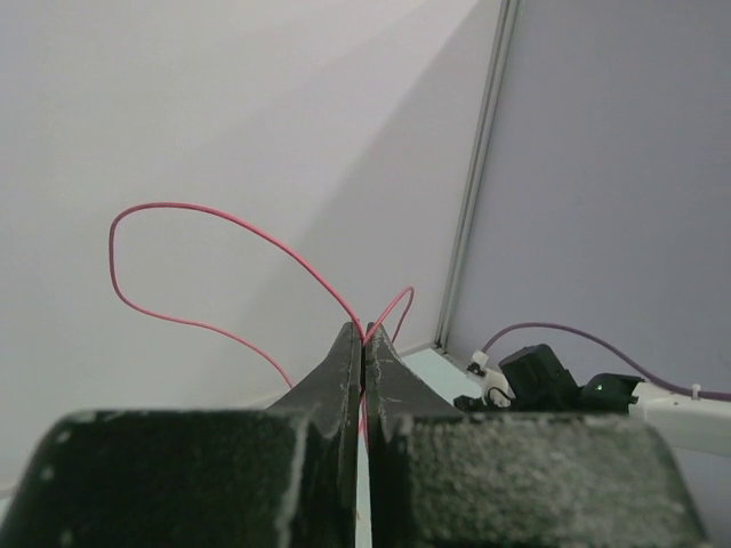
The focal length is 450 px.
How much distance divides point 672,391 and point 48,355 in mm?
853

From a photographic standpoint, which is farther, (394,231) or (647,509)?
(394,231)

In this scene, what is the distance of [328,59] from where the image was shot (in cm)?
75.6

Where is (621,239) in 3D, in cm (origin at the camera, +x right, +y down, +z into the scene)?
(47.0, -7.1, 82.5)

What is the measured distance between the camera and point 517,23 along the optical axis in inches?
36.40

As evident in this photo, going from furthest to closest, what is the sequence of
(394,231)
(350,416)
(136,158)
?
1. (394,231)
2. (136,158)
3. (350,416)

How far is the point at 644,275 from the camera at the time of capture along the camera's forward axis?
2.639 feet

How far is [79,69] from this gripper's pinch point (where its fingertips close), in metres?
0.62

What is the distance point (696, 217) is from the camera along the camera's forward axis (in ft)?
2.38

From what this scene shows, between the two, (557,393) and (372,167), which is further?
(372,167)

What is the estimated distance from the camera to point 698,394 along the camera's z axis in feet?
1.56

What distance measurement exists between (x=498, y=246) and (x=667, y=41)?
493 mm

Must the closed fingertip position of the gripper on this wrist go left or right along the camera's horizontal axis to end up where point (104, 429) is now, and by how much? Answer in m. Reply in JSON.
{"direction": "left", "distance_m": 0.018}

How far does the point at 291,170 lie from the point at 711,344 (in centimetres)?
77.4

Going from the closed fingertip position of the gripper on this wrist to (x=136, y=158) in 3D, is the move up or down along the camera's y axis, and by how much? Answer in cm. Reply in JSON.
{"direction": "up", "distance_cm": 19.2}

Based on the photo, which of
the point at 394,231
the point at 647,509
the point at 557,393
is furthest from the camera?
the point at 394,231

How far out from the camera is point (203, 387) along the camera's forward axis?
2.854 feet

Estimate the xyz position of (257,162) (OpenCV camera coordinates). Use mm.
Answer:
(-190, -195, 755)

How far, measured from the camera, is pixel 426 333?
122.6cm

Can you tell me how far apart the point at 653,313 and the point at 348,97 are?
2.224 feet

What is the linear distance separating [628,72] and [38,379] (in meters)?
1.10

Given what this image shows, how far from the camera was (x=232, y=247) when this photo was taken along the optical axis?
2.586 ft

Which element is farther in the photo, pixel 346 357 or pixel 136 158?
pixel 136 158

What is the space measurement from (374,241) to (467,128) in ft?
1.11

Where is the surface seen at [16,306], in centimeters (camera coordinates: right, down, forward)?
(-50.5, 4.1, 63.2)

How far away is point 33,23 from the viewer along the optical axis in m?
0.53

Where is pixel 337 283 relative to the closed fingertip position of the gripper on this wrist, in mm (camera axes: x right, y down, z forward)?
(-67, -4, 816)
